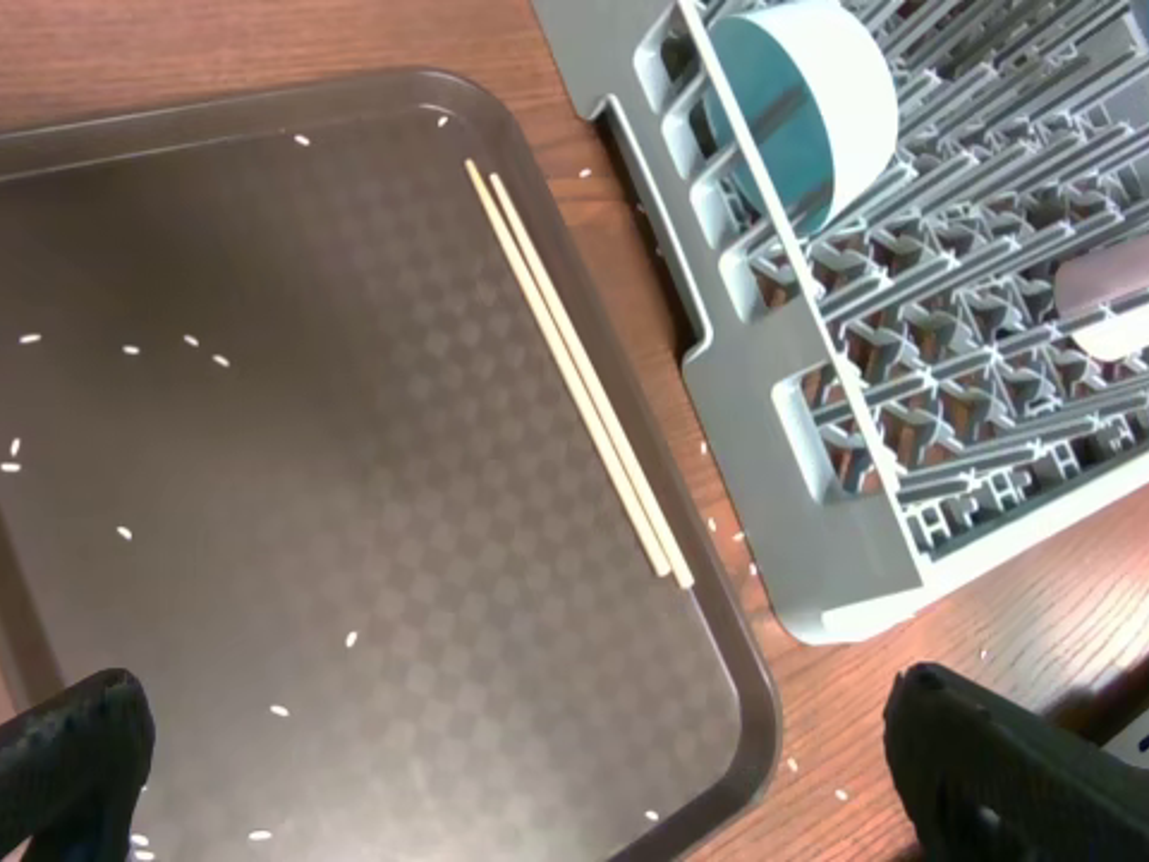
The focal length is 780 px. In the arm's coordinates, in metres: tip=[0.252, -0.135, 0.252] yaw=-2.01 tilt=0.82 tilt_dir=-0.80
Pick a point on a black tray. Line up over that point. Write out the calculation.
Black tray: at (353, 482)
Going straight down, the gripper lands at: (294, 678)
Gap right in the picture ≈ 0.017 m
Gap up in the picture ≈ 0.085 m
Picture right, in the arm's axes = (cos(yaw), sin(yaw)) = (cos(-2.01), sin(-2.01)) = (-0.425, -0.905)
Picture up, in the arm's axes = (-sin(yaw), cos(yaw)) = (0.905, -0.425)
Move = gap right × picture right + gap up × picture up = 0.017 × (-0.425, -0.905) + 0.085 × (0.905, -0.425) = (0.070, -0.052) m
New position = tip + move = (0.252, -0.135) + (0.070, -0.052) = (0.322, -0.187) m
Length of the move = √(0.070² + (-0.052)²) = 0.087 m
Lined up to begin with (within 0.02 m)? 0.087 ≥ 0.02, so no
